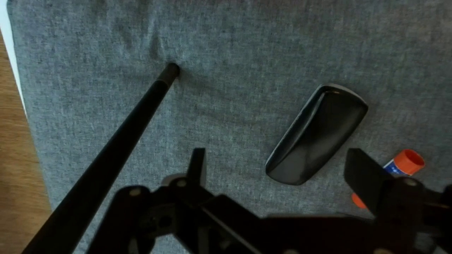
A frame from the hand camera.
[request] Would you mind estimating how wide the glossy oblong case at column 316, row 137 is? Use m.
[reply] 0.065 metres
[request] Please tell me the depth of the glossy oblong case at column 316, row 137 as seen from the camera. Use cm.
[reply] 30.9 centimetres
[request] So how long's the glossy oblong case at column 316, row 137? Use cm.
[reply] 15.1 centimetres
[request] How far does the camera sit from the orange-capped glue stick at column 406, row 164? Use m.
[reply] 0.303 metres
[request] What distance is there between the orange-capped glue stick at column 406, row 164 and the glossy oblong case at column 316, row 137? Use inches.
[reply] 4.3 inches
